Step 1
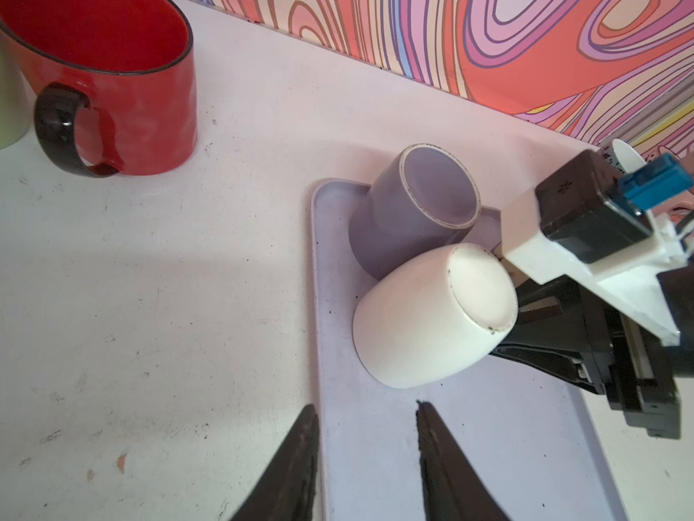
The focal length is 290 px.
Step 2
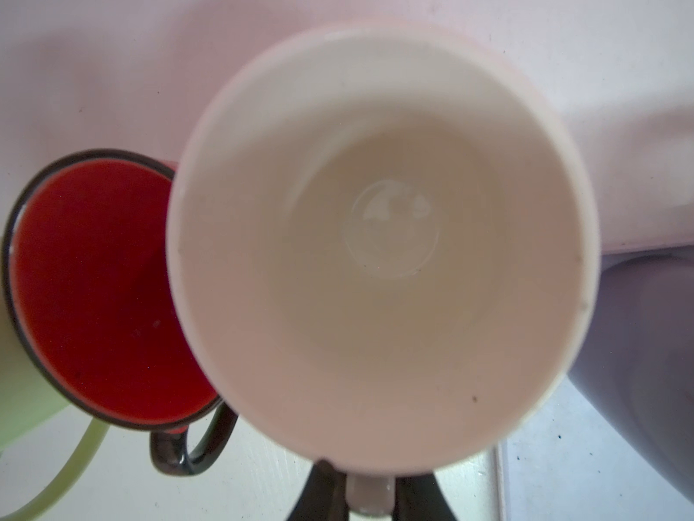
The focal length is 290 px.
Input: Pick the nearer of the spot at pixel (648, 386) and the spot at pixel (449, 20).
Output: spot at pixel (648, 386)
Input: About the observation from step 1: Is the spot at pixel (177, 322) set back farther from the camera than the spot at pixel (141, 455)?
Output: yes
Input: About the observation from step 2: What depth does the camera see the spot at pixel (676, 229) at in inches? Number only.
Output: 5.3
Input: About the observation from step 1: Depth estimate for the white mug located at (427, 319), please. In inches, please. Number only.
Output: 6.7
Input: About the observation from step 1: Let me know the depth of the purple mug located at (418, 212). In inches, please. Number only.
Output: 7.7
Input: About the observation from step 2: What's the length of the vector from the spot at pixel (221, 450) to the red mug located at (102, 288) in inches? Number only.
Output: 3.3
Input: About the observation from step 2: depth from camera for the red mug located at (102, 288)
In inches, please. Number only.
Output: 5.3
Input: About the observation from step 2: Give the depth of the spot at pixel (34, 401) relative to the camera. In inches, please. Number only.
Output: 4.9
